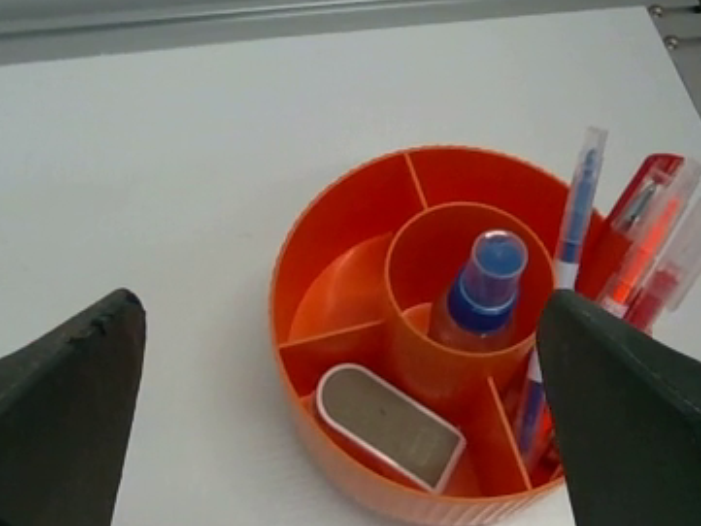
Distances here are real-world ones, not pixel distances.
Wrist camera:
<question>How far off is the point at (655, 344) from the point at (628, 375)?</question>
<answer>1.2 centimetres.</answer>
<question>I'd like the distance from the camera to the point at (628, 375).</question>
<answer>10.2 centimetres.</answer>
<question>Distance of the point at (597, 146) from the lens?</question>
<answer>29.0 centimetres.</answer>
